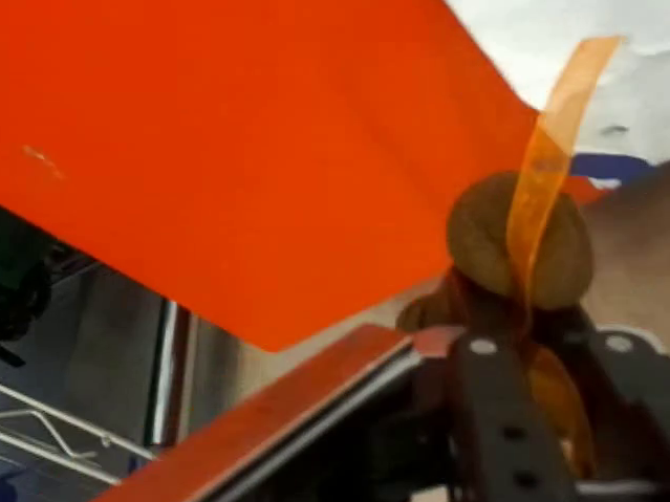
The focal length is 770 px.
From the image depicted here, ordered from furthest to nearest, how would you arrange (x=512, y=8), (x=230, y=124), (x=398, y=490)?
(x=230, y=124) → (x=512, y=8) → (x=398, y=490)

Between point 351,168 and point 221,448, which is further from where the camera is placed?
point 351,168

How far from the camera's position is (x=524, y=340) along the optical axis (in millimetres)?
146

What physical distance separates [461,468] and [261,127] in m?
0.144

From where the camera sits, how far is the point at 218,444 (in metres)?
0.100

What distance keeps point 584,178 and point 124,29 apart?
147mm

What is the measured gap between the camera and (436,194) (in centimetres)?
24.5

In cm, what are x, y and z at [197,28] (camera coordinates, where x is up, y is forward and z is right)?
(5.6, 19.6, -3.4)

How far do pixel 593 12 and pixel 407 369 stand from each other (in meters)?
0.118

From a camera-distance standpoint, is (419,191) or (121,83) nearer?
(121,83)

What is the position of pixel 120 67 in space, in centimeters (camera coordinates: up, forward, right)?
(4.8, 20.4, -5.6)

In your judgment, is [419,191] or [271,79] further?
[419,191]

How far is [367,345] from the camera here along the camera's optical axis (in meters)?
0.122

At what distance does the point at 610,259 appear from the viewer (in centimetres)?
31.3

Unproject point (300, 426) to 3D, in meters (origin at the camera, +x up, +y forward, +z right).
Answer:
(-0.023, 0.103, -0.004)

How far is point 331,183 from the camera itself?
241mm

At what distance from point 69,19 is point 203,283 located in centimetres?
11.0

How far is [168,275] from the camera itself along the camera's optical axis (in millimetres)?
271

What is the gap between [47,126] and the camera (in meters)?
0.217

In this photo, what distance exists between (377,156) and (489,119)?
3.5 centimetres

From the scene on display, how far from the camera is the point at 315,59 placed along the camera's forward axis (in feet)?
0.670

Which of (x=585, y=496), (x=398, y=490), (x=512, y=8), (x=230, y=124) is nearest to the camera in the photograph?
(x=585, y=496)

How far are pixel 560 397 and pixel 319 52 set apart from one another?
0.113 meters
